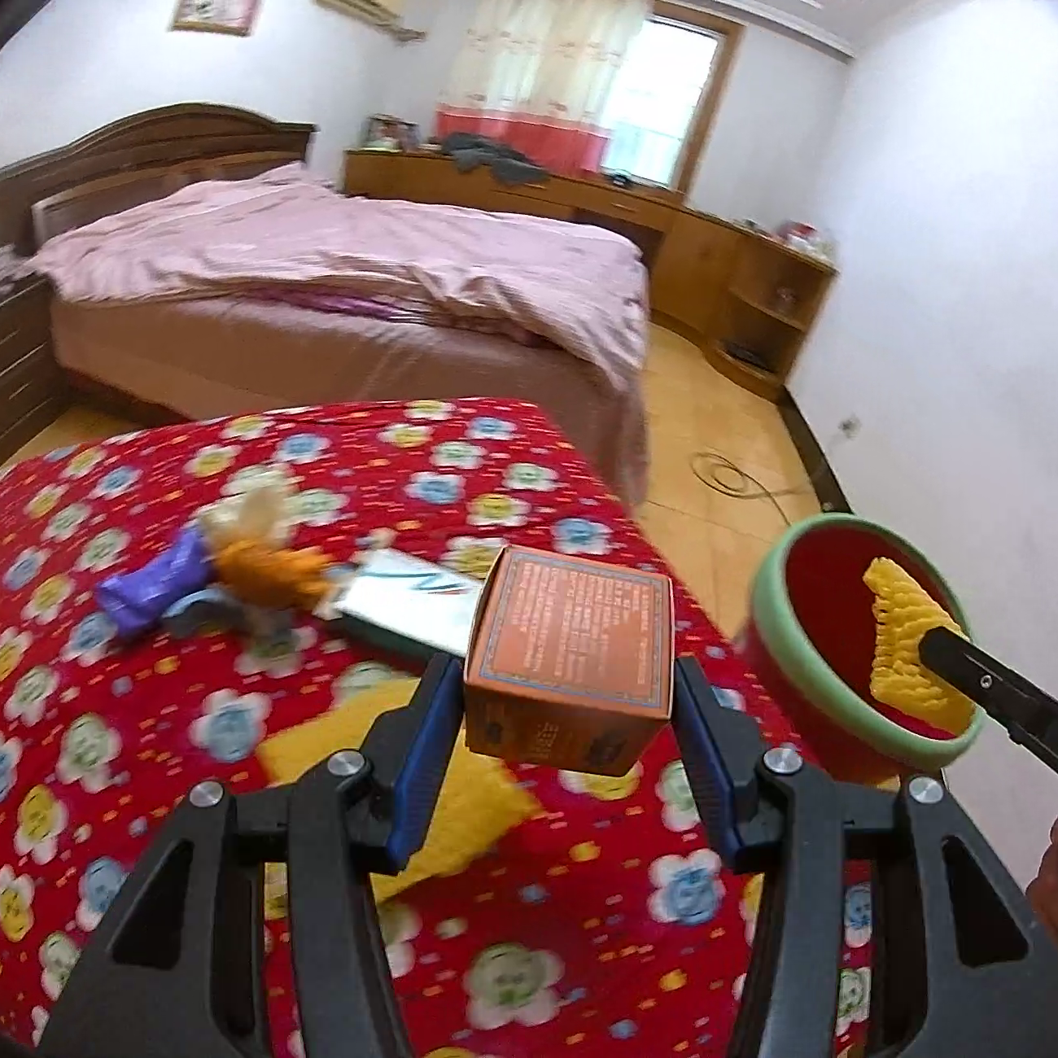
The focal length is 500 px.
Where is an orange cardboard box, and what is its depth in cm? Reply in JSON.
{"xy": [570, 660], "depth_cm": 11.1}
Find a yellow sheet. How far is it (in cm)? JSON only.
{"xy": [475, 817], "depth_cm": 16.2}
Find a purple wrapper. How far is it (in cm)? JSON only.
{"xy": [150, 591], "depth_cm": 19.2}
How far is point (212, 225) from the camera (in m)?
1.15
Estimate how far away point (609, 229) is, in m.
2.68
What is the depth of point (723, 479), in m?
1.65
